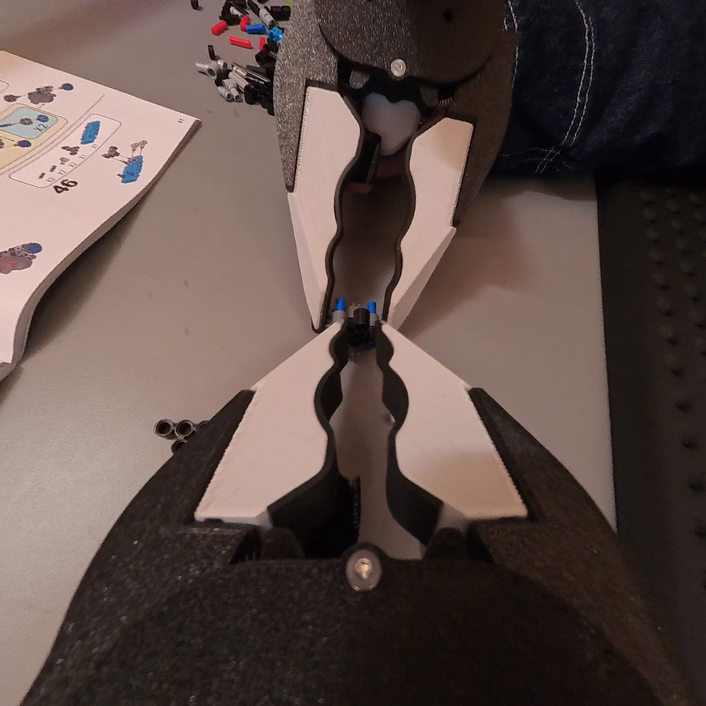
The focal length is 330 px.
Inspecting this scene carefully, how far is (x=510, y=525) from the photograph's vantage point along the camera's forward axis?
0.060 meters

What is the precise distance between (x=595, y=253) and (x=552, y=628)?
10.95 inches

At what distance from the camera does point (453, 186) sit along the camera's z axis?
14.3 cm

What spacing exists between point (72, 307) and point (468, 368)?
20.4 centimetres

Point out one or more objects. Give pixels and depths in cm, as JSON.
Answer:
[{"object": "dark perforated mat", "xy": [677, 345], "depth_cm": 19.3}, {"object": "open instruction booklet", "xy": [59, 175], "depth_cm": 18.7}, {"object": "denim sleeve", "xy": [635, 68], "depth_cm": 21.0}]

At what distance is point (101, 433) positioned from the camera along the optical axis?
0.146 metres

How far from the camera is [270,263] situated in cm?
19.3

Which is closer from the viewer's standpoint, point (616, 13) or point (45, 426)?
point (45, 426)

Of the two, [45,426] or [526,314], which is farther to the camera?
[526,314]

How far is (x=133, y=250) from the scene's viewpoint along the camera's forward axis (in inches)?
7.19

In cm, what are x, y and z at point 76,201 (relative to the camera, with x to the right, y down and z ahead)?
(-14.2, -7.9, 17.9)

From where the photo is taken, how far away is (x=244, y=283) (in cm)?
18.6

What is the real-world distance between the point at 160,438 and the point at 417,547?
0.123 meters

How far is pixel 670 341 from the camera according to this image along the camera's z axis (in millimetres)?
193

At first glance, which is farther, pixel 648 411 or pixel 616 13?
pixel 616 13

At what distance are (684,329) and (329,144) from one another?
0.238 metres

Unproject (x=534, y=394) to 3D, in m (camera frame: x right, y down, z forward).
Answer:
(0.106, 0.023, 0.186)

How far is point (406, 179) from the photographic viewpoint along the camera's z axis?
0.481 feet
